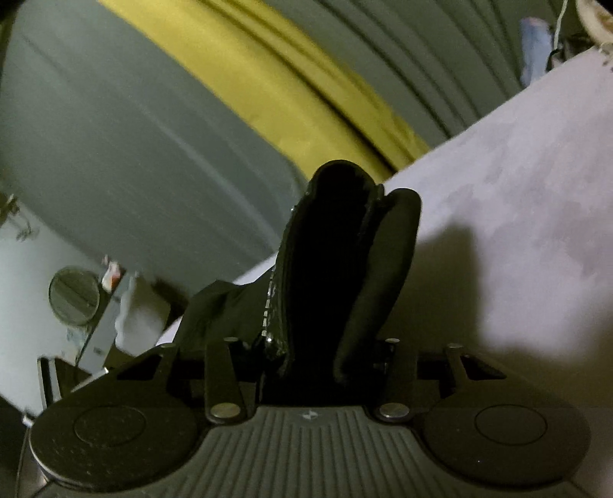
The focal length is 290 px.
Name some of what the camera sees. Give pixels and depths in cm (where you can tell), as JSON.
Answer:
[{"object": "shiny trim strip", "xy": [267, 307]}, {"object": "pants", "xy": [337, 261]}, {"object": "small round fan", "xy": [73, 295], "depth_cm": 145.7}]

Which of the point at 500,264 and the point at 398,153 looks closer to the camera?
the point at 500,264

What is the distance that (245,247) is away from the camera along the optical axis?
1290 mm

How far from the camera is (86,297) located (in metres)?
1.523

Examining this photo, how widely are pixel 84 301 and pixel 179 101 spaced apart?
1.558 m

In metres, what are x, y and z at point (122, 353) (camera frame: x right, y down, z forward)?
(-1.082, 0.528, 1.298)

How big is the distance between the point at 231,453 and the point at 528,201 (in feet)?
0.785

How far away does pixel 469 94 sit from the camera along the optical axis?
0.750 meters

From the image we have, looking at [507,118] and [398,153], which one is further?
[398,153]

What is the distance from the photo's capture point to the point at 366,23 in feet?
2.103

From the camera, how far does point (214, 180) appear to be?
1.050 metres

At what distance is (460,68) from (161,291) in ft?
6.587

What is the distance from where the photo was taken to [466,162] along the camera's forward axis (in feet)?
0.823

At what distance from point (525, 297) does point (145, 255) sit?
5.718 ft

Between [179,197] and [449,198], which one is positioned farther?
[179,197]

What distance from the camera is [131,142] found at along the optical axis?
3.194 feet

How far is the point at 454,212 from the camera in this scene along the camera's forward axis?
0.229 m

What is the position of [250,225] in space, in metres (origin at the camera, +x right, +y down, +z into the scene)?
(-0.262, -0.153, 1.184)
